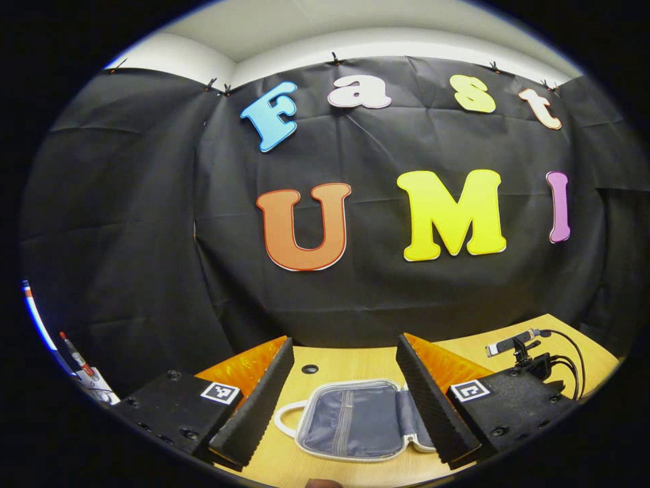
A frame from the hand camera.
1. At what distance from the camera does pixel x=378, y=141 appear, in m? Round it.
0.59 m.
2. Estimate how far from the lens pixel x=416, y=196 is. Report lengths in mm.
572 mm.
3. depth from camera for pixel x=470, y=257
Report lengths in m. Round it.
0.54 m.
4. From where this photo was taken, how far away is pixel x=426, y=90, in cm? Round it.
53 cm.
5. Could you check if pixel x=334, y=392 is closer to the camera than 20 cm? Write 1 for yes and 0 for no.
0
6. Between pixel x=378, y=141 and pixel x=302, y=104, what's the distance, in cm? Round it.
35 cm.
